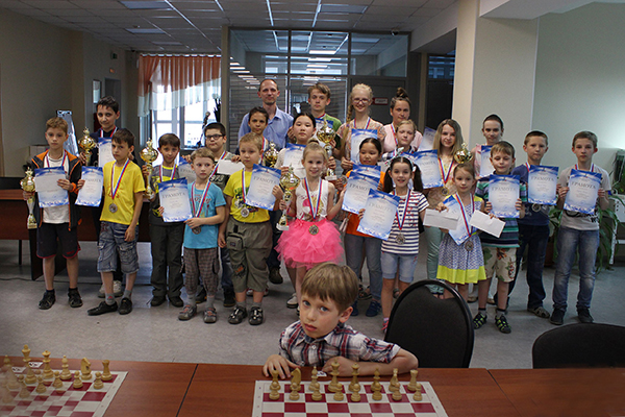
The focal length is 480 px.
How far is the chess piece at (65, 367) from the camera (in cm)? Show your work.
Edge pixels: (65, 355), (65, 380)
Actual span: about 6.6 cm
Apparent span = 380 - 355 = 25 px
Depth = focal length * actual span / apparent span = 480 * 6.6 / 25 = 126.7 cm
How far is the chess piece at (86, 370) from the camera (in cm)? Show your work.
Edge pixels: (84, 357), (86, 380)
Actual span: about 6.2 cm
Apparent span = sqrt((86 - 84)^2 + (380 - 357)^2) = 23 px
Depth = focal length * actual span / apparent span = 480 * 6.2 / 23 = 129.4 cm
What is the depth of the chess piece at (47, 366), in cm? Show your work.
Edge pixels: (44, 350), (48, 379)
Actual span: about 7.6 cm
Apparent span = sqrt((48 - 44)^2 + (379 - 350)^2) = 29 px
Depth = focal length * actual span / apparent span = 480 * 7.6 / 29 = 125.8 cm
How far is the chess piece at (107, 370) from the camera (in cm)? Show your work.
Edge pixels: (106, 359), (106, 381)
Actual span: about 5.7 cm
Apparent span = 381 - 359 = 22 px
Depth = focal length * actual span / apparent span = 480 * 5.7 / 22 = 124.4 cm
